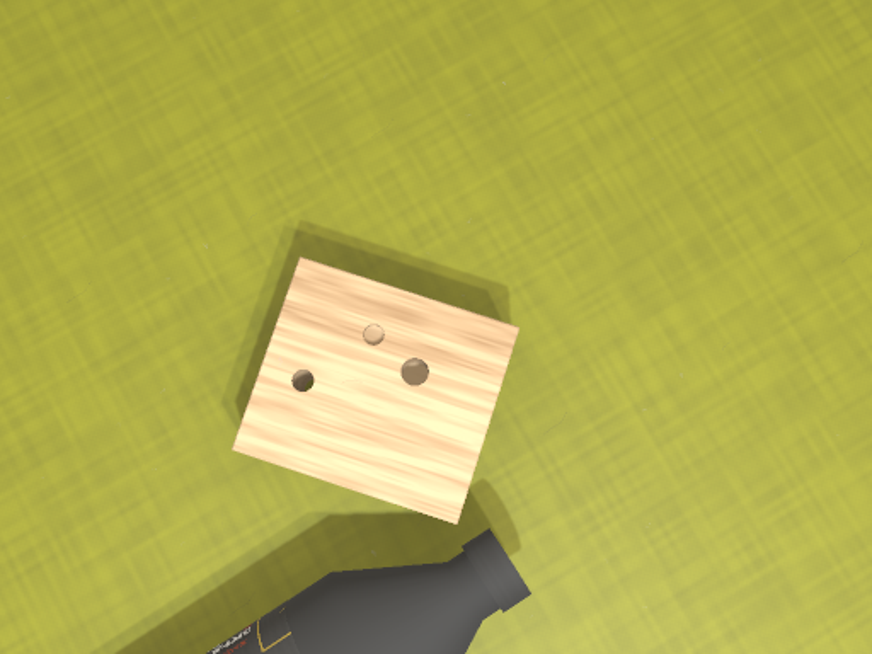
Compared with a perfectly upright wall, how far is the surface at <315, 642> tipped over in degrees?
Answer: 60 deg
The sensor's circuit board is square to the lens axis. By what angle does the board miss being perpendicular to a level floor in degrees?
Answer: 82 deg
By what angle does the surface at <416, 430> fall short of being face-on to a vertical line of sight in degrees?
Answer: 0 deg
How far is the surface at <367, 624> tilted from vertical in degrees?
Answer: 54 deg
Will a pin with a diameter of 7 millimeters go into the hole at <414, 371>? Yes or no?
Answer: yes
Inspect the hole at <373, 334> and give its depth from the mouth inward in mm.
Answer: 4 millimeters
